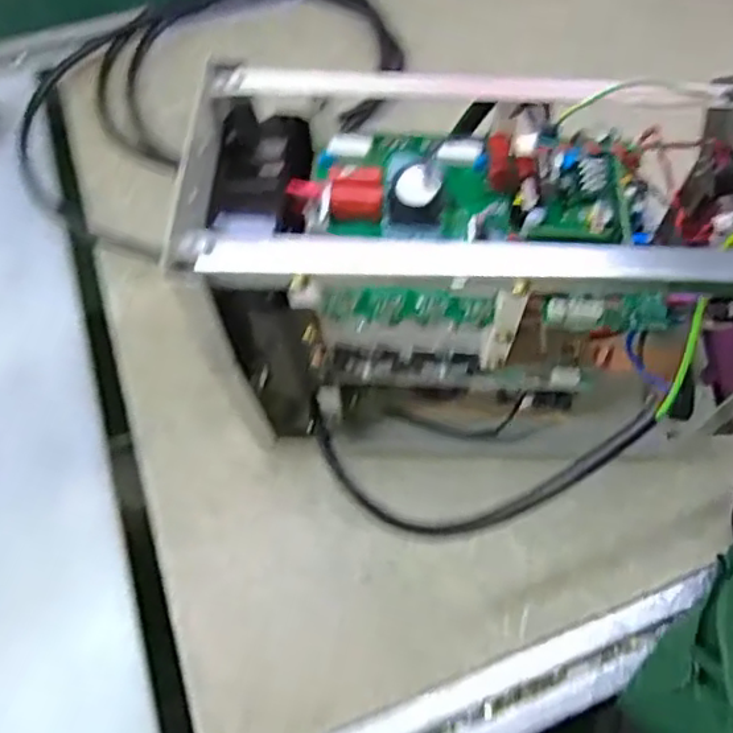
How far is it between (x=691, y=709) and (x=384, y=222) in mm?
298

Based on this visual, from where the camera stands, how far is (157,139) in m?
0.64

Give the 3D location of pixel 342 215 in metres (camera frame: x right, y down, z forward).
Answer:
(-0.012, -0.079, 0.377)

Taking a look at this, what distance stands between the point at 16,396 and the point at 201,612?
8.02 inches

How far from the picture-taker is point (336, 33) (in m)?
0.68

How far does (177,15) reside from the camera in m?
0.69

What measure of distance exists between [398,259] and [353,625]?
0.27 metres

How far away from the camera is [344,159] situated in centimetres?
38.9

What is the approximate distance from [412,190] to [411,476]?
23.9cm

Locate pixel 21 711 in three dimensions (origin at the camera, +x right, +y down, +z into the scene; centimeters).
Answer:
(-20.4, 20.0, 49.5)

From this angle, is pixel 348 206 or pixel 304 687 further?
pixel 304 687

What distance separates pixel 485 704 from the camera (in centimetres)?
47.9

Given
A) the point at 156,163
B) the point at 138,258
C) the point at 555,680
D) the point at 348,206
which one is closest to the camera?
the point at 348,206

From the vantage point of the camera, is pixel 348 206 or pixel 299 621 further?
pixel 299 621

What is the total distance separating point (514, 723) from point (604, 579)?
0.10 meters

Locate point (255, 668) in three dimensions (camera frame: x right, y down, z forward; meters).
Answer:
(-0.065, 0.179, 0.491)

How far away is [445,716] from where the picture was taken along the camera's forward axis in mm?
479

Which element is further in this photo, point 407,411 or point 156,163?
point 156,163

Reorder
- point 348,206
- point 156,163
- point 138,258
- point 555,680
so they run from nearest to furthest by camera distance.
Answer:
point 348,206 → point 555,680 → point 138,258 → point 156,163

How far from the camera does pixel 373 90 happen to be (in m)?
0.36

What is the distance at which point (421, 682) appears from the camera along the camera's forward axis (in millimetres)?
487

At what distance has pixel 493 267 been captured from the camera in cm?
32.3
